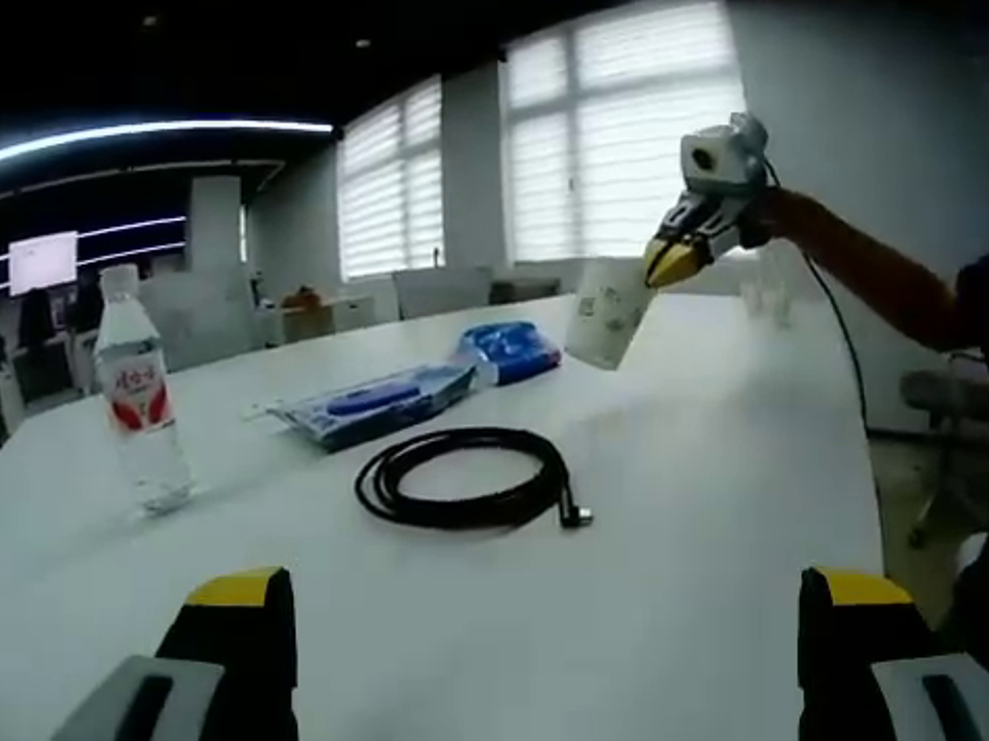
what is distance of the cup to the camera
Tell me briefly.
About 14.3 in.
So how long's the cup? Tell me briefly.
3.7 in or so.
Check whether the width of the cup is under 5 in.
Yes.
